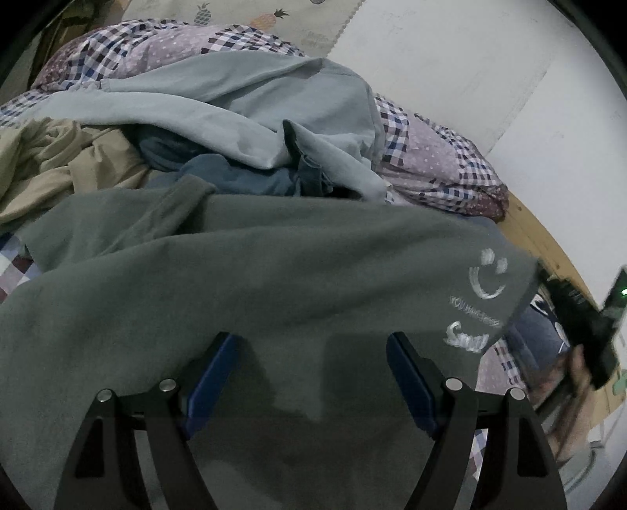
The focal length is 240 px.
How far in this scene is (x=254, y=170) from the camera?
0.232 m

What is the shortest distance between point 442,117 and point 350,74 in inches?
31.39

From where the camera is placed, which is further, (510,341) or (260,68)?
(510,341)

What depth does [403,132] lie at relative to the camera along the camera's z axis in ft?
1.968

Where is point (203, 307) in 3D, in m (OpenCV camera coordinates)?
(-0.051, 0.017, 0.108)

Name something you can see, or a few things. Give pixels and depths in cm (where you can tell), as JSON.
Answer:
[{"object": "white wall", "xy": [489, 59]}, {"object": "grey-green sweatshirt", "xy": [243, 283], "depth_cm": 11.6}, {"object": "checked quilt", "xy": [438, 156], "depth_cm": 64.3}, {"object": "light blue garment", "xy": [250, 105], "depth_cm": 45.0}]

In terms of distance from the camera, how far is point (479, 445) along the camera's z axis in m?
0.204

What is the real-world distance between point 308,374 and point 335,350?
1.9cm

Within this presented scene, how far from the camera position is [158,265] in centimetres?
10.4

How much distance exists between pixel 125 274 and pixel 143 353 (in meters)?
0.039

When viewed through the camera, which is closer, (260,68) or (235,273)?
(235,273)

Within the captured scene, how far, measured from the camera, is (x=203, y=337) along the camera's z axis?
104 millimetres

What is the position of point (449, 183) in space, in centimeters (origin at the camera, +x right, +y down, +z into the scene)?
(49.5, -31.1, 70.2)

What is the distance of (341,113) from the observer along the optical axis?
460mm

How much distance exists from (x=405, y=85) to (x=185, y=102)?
1.073 metres

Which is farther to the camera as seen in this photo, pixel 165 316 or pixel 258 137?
pixel 258 137

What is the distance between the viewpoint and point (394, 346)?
9.8cm

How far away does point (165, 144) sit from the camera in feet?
0.681
